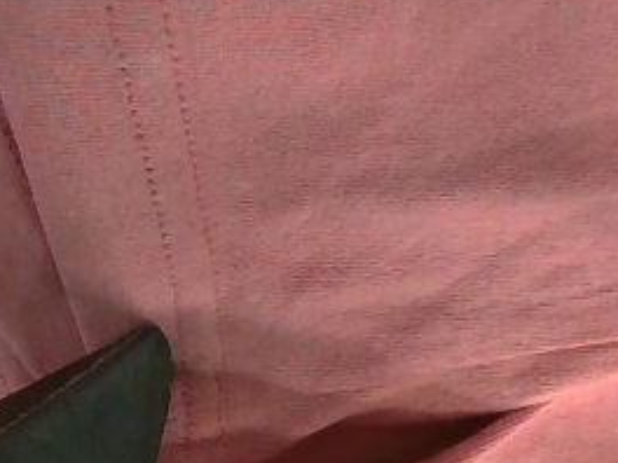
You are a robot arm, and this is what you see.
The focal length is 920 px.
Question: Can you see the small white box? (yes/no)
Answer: no

Question: Compare the depth of the point at (448, 447) and the hemmed cloth at pixel (581, 19); which is closer to the camera? Not visible? Then just say "unknown".
Answer: the hemmed cloth at pixel (581, 19)

